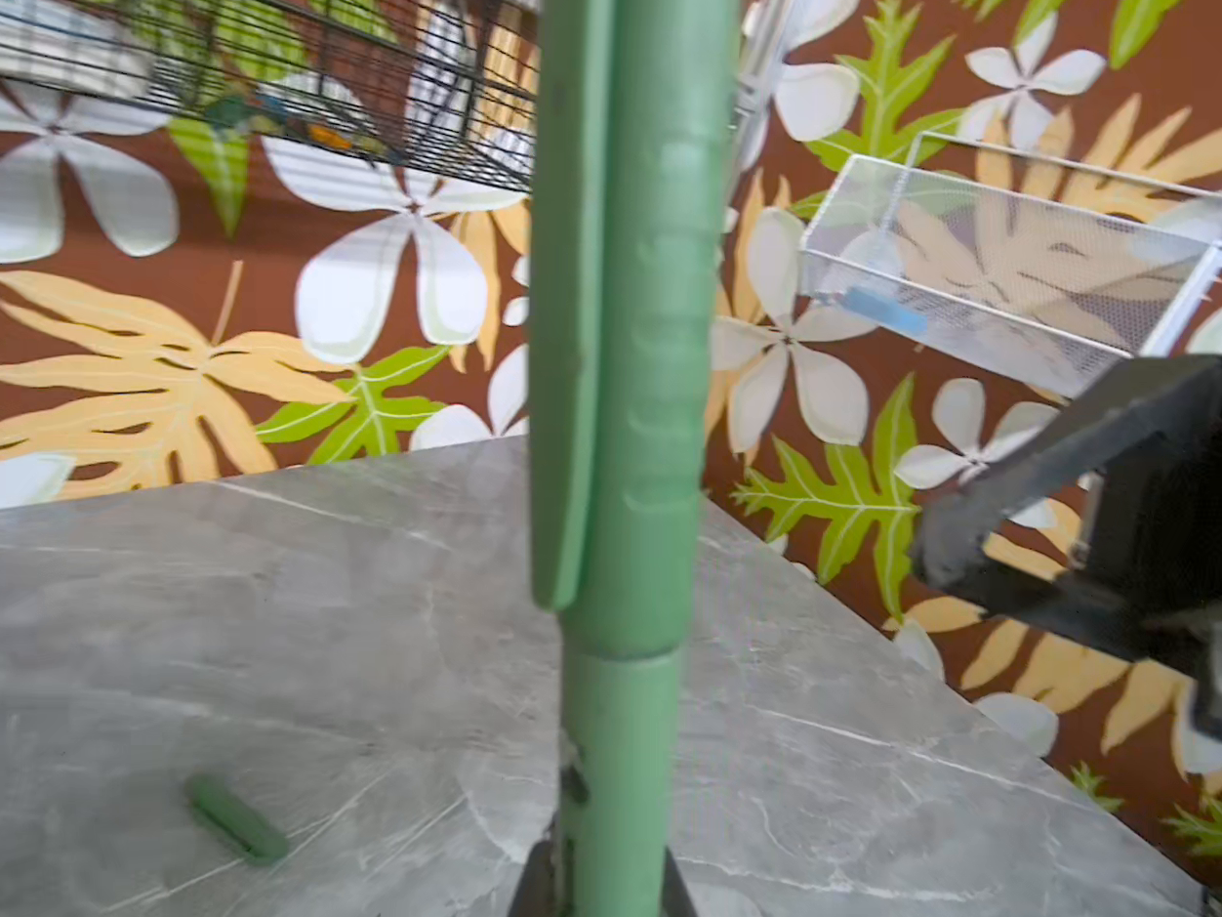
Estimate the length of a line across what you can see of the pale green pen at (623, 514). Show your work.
Physical size ~ 1.5 cm
Endpoints: (531, 510), (699, 519)
Size in pixels = sqrt((699 - 531)**2 + (519 - 510)**2) = 168 px
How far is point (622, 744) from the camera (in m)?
0.061
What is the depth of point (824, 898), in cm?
40.7
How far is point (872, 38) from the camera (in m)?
0.642
